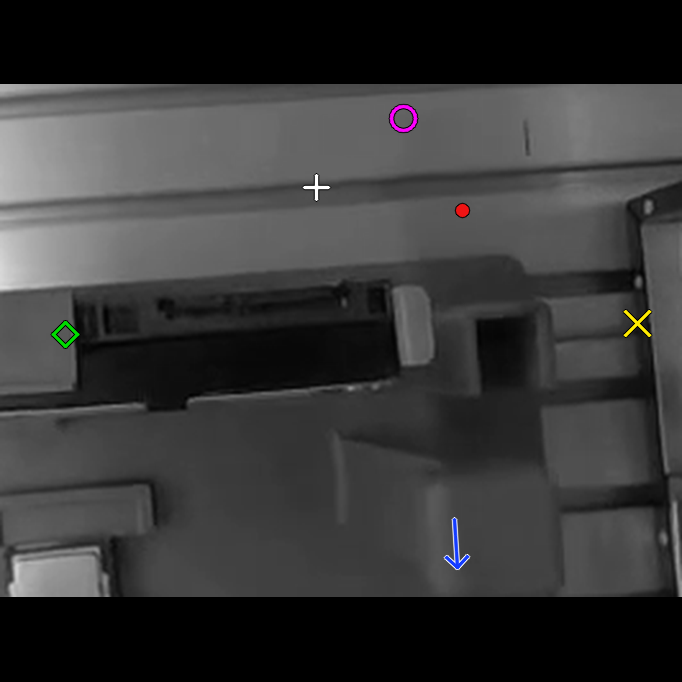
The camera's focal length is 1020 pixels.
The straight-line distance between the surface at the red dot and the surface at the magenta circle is 4 centimetres.
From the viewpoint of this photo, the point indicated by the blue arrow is 23 centimetres away.
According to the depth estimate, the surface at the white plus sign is 38 centimetres from the camera.
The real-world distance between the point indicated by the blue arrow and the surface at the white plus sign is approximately 18 centimetres.
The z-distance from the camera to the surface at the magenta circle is 39 centimetres.
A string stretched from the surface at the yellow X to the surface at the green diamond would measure 26 centimetres.
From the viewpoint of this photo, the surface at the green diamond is 20 centimetres away.
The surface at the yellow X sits 40 centimetres from the camera.
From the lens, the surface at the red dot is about 39 centimetres away.
